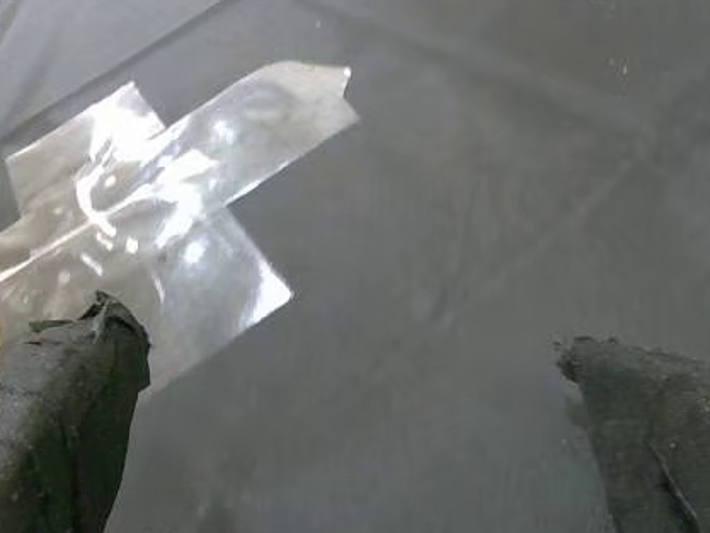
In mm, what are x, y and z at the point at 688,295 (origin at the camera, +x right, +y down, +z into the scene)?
(67, 6, 142)

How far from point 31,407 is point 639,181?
14.3 centimetres

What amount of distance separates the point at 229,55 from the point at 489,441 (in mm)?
203

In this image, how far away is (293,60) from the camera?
0.258 meters

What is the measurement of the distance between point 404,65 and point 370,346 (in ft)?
0.369

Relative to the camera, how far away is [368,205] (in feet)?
0.624

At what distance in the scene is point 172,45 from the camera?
30.5 centimetres

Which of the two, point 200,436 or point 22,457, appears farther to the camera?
point 200,436

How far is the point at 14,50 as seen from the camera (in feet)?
1.217

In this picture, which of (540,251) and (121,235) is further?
(121,235)

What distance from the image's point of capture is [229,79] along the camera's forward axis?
10.44 inches

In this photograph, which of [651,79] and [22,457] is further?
[651,79]

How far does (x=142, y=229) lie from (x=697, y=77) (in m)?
0.165

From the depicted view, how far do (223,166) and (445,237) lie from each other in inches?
3.49

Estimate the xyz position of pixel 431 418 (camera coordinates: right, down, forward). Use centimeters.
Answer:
(1.5, 3.1, 14.1)

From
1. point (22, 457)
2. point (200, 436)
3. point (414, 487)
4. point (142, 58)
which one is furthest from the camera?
point (142, 58)

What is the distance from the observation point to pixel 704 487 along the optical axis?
0.073m

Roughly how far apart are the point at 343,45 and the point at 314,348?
0.135 metres

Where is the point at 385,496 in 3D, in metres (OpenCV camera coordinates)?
(0.006, 0.044, 0.133)

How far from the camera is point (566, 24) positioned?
216mm

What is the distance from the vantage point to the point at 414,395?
0.478ft

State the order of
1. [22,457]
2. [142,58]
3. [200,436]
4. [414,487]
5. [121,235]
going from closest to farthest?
[22,457]
[414,487]
[200,436]
[121,235]
[142,58]

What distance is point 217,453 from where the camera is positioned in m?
0.150
